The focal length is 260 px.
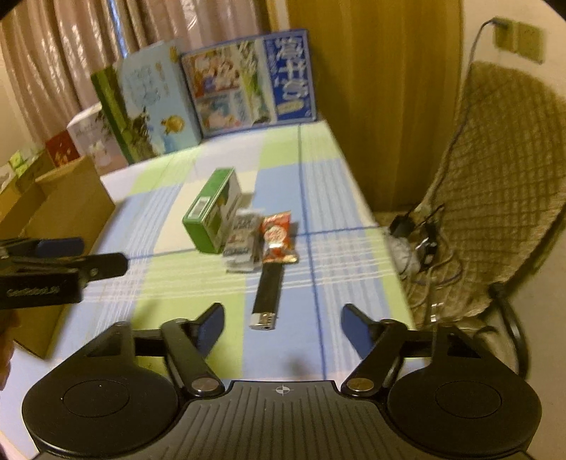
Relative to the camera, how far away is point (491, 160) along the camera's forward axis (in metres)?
0.468

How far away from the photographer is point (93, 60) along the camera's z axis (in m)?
0.967

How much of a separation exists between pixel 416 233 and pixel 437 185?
19.4 centimetres

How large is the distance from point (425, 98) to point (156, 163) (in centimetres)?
76.6

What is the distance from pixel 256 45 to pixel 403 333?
1.895ft

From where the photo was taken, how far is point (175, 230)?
15.04 inches

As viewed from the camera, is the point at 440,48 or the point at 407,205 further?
the point at 407,205

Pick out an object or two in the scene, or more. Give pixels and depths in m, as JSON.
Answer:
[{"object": "slim black lighter", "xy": [266, 293], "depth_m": 0.279}, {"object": "open cardboard box", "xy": [67, 198], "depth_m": 0.327}]

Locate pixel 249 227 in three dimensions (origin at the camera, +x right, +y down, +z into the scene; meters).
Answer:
(-0.041, -0.021, 0.324)

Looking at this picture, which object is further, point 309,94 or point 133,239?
point 309,94

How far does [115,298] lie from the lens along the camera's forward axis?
0.308m

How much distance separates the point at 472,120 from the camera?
0.499m

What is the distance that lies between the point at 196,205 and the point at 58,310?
28.6 centimetres

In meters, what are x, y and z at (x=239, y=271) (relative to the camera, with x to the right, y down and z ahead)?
(-0.051, 0.031, 0.313)

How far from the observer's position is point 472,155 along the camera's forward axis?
534 mm

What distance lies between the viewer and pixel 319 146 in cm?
48.7

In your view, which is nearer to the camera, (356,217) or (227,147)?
(356,217)

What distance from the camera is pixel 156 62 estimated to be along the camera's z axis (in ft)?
1.341
